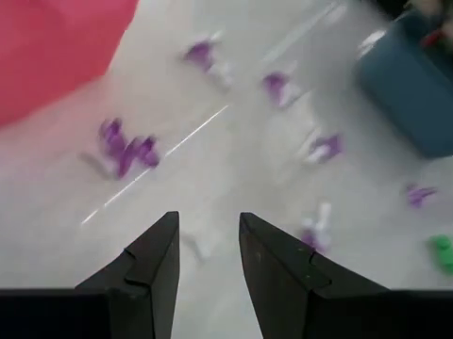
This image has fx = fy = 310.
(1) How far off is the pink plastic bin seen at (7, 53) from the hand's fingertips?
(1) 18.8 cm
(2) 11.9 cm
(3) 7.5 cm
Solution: 2
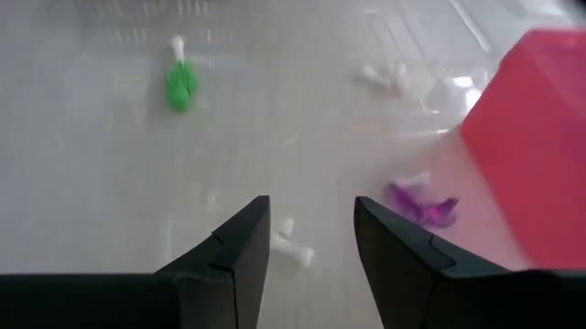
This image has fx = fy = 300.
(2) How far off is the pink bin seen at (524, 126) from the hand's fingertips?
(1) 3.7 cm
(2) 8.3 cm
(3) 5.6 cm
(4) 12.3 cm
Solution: 4
